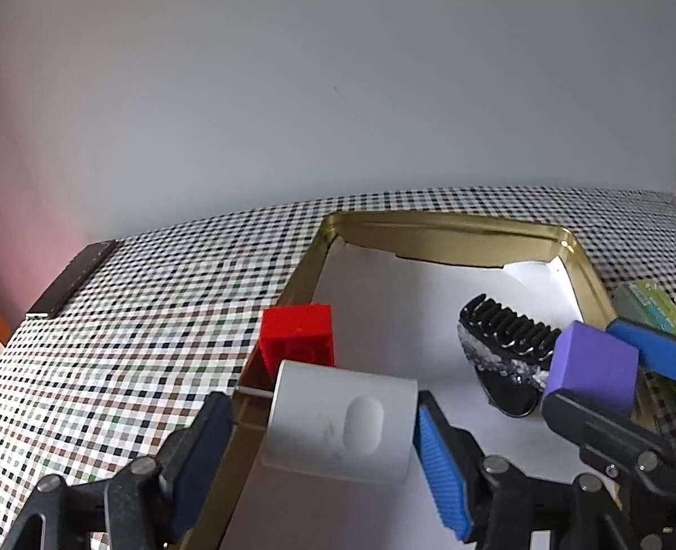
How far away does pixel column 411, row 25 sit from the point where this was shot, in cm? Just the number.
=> 30.8
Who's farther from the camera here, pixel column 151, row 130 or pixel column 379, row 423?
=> pixel column 151, row 130
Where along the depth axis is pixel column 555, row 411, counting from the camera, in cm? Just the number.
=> 9.6
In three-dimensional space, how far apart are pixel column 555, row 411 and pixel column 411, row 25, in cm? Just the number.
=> 39.0
